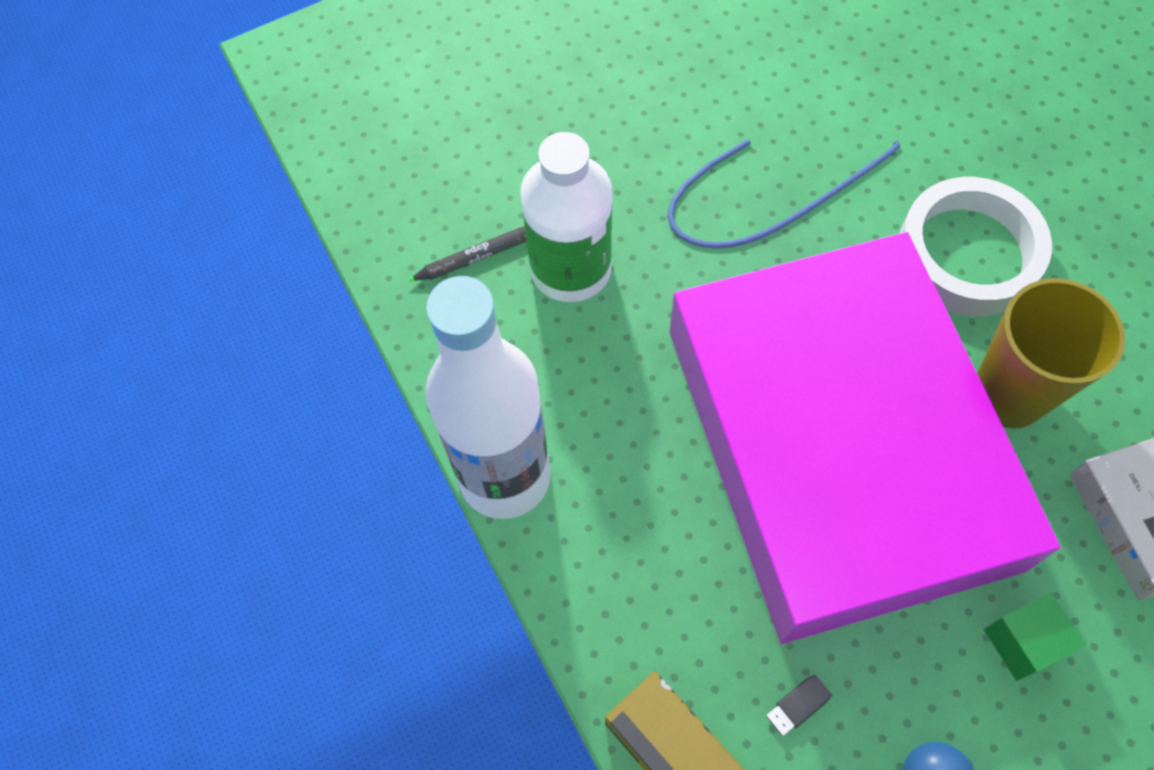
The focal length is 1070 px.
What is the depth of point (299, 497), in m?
1.50
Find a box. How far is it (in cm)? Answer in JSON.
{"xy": [854, 437], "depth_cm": 63.8}
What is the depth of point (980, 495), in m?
0.62
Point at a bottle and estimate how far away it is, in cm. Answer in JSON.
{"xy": [568, 220], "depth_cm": 65.9}
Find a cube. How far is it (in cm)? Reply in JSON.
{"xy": [1034, 637], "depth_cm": 61.1}
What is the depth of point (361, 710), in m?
1.38
